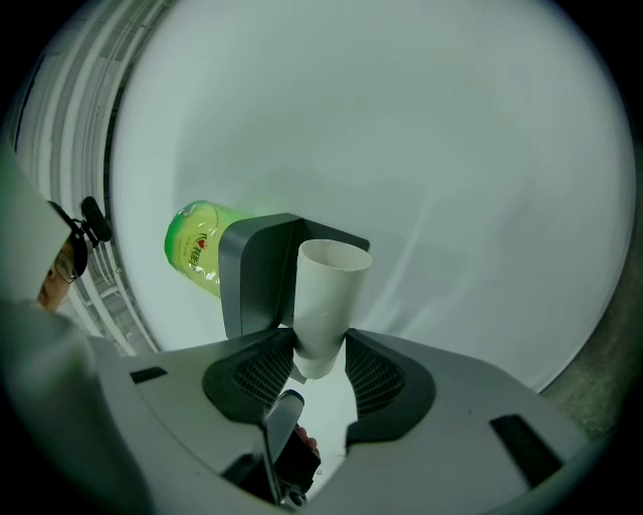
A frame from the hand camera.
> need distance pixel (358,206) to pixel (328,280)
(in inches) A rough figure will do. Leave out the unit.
4
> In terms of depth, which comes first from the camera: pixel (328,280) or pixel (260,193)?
pixel (328,280)
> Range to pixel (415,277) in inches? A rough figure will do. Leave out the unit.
6
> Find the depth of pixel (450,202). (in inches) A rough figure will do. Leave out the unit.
5
